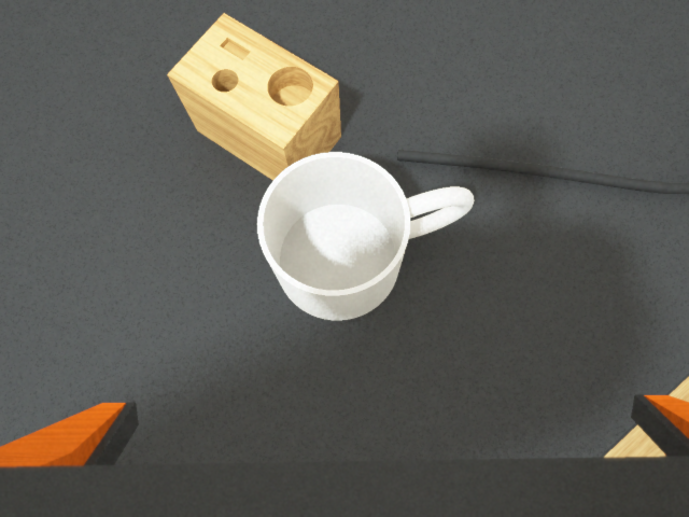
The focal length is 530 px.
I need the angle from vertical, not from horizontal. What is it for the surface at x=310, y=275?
About 90°
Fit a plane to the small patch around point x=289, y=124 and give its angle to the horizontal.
About 0°
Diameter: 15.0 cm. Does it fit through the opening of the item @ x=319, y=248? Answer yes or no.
No
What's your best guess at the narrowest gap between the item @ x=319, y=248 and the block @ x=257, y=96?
About 1.3 cm
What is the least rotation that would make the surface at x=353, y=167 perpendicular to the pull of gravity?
About 90°
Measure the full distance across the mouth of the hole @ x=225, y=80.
About 1.5 cm
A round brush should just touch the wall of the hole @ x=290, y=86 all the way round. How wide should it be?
About 2.5 cm
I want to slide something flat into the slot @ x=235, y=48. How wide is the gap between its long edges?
About 0.7 cm
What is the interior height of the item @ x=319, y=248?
About 6.1 cm
